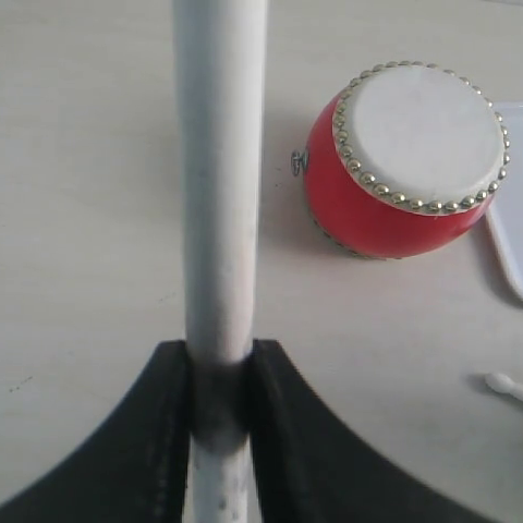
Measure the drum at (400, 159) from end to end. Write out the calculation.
Actual size ≈ 13.0 cm
Opposite edges: (336, 95), (469, 228)
Apparent size = √((469 − 336)² + (228 − 95)²) = 188 px
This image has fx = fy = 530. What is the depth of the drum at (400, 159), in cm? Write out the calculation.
Depth = focal length × actual size ÷ apparent size = 530 × 13.0 ÷ 188 = 36.6 cm
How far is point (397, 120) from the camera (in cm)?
36.6
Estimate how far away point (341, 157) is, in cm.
36.4
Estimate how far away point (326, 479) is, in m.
0.067
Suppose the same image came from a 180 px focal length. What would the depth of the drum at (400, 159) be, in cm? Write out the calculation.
Depth = focal length × actual size ÷ apparent size = 180 × 13.0 ÷ 188 = 12.4 cm
